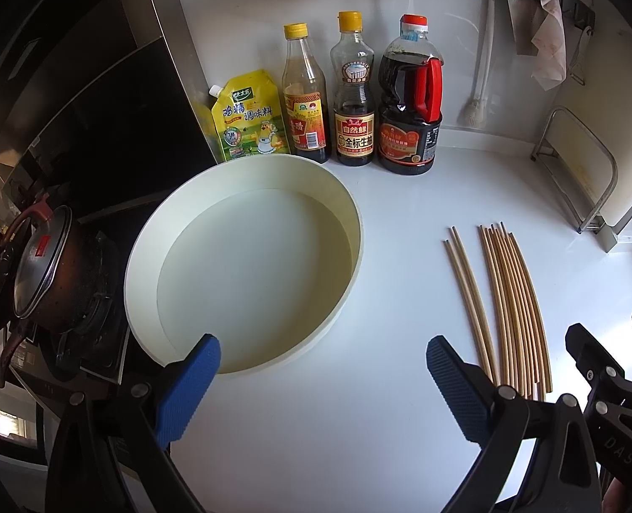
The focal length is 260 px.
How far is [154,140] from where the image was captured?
35.4cm

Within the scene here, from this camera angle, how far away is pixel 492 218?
1.085ft

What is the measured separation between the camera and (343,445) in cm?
20.3

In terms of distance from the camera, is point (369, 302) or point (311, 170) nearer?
point (369, 302)

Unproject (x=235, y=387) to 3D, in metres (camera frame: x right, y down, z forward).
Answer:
(-0.090, 0.144, 0.248)

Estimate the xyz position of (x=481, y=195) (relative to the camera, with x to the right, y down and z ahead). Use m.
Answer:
(0.275, -0.105, 0.357)

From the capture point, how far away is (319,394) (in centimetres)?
23.6

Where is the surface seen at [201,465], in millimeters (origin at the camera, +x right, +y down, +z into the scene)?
(-131, 231, 195)

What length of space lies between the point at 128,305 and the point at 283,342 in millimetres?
184

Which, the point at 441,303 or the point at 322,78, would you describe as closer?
the point at 441,303

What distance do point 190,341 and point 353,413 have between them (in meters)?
0.20

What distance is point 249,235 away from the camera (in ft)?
1.08

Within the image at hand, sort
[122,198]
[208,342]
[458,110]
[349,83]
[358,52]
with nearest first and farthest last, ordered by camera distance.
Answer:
[208,342]
[358,52]
[349,83]
[458,110]
[122,198]

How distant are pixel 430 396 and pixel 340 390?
0.311ft

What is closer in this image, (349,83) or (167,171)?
(349,83)

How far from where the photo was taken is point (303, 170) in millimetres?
326

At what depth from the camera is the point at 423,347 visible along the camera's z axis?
249 mm

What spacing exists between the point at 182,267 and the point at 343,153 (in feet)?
1.00

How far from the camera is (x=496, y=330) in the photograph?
9.53 inches

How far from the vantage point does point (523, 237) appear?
304mm

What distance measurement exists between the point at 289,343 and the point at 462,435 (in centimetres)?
21.2

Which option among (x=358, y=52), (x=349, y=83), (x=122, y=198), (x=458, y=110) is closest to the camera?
(x=358, y=52)

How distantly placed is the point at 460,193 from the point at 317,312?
11.93 inches
